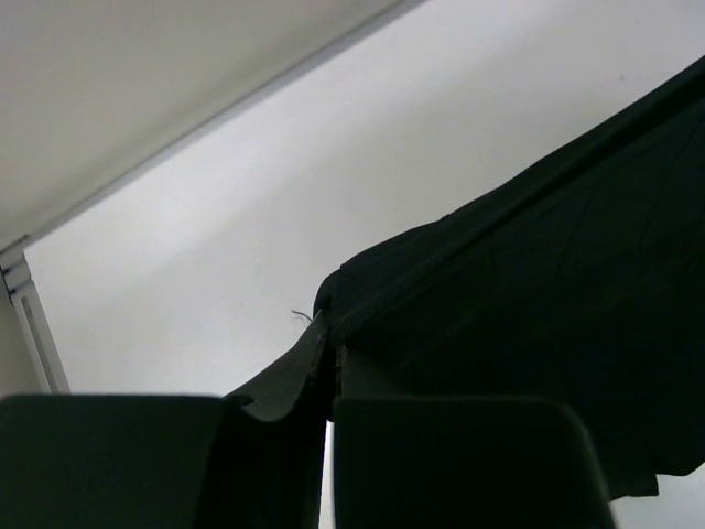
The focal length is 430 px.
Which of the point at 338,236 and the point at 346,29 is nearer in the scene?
the point at 338,236

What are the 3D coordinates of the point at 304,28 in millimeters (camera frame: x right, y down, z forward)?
(-53, -267, 477)

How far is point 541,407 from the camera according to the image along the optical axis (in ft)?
0.11

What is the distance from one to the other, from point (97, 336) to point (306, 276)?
0.25 m

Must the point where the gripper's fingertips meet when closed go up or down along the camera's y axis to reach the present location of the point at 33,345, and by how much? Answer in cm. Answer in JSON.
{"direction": "down", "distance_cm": 7.6}

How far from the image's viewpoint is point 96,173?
1.657 feet

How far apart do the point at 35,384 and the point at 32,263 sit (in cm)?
14.2

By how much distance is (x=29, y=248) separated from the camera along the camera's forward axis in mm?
521

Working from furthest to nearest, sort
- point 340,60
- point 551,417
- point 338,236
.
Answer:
point 340,60 > point 338,236 > point 551,417

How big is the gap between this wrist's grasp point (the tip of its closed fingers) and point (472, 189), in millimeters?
330

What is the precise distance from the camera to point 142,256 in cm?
49.0

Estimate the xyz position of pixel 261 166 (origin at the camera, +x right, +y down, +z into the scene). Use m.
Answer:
(-0.102, -0.114, 0.486)

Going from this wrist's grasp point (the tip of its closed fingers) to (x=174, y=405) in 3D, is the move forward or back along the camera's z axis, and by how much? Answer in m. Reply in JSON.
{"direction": "back", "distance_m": 0.116}

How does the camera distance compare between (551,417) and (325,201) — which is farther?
(325,201)

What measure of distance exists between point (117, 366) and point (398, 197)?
1.162 feet

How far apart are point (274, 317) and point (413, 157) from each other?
0.729 feet

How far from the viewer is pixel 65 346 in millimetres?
485

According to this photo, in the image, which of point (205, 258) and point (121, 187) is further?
point (121, 187)

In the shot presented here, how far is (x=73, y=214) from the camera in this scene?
0.52 m

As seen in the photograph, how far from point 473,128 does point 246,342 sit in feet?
1.06

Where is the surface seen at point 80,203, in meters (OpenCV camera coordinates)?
(-0.329, -0.079, 0.520)

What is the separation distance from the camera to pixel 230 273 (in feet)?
1.53

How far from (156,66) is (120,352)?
0.30 m

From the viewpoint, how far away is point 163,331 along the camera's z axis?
1.533 feet

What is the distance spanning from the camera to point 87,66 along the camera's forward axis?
38.7cm

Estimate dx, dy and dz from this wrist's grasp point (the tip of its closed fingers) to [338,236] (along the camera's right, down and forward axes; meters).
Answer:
(-0.008, -0.050, 0.304)

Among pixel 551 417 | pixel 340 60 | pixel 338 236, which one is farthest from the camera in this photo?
pixel 340 60
